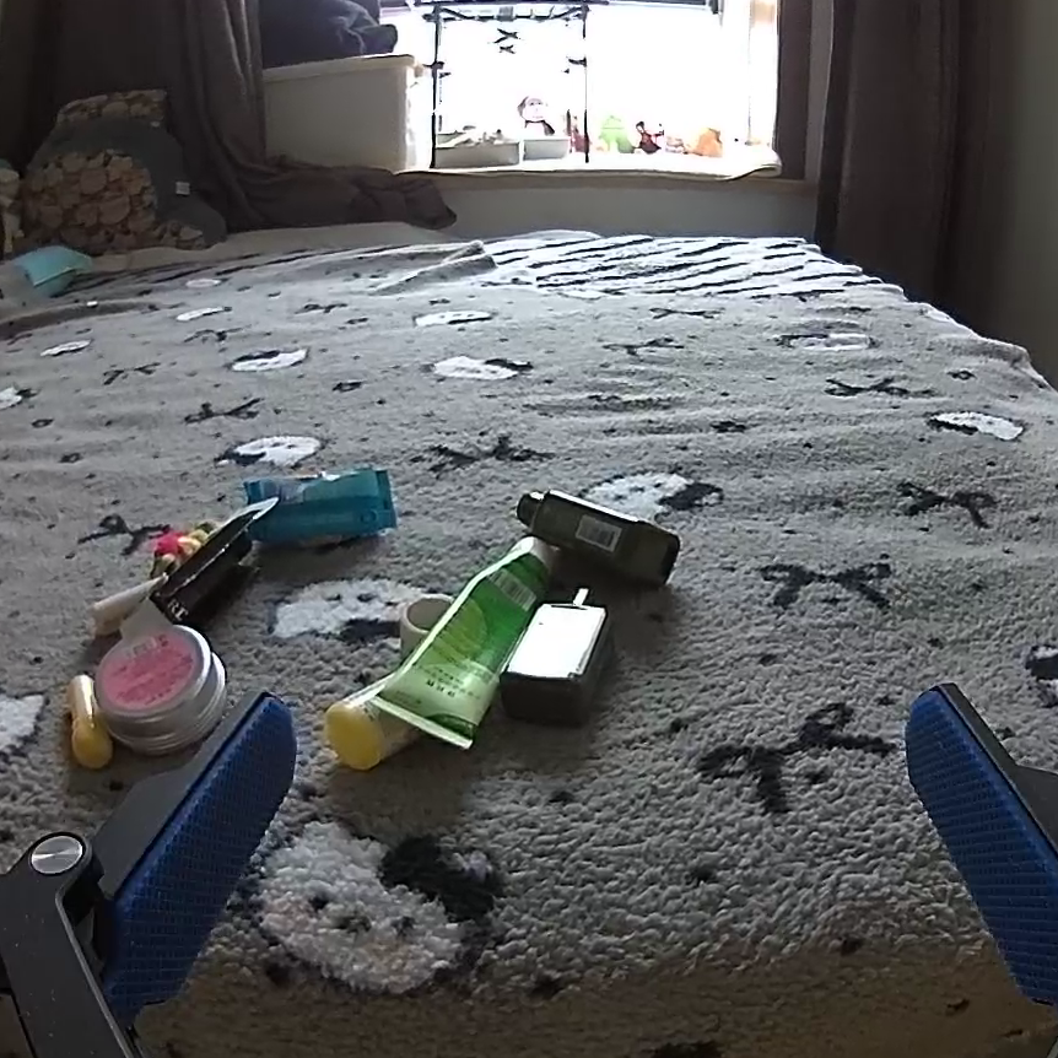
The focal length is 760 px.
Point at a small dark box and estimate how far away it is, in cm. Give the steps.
Position in the image: (555, 659)
Edges: (518, 647), (600, 679)
Size in pixels = √((600 − 518)² + (679 − 647)²) = 88 px
Real size ≈ 4.1 cm
Depth = focal length × real size / size in pixels = 760 × 4.1 / 88 = 35.4 cm
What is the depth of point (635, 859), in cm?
26.7
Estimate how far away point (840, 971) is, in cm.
22.6
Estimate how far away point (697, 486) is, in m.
0.540
